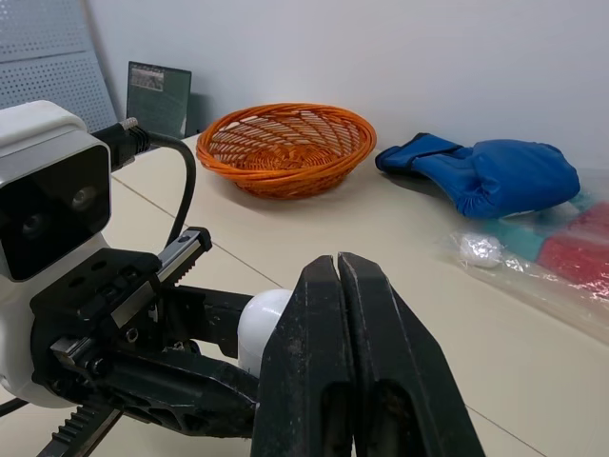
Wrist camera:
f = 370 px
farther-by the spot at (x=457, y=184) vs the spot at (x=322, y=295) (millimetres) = 434
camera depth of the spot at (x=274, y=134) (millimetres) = 705
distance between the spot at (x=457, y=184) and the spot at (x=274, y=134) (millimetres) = 354
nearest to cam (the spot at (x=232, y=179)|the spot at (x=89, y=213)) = spot at (x=89, y=213)
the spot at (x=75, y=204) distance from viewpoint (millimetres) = 133
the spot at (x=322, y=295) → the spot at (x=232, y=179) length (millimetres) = 483
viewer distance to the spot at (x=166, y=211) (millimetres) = 557
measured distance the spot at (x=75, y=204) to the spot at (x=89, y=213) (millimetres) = 9
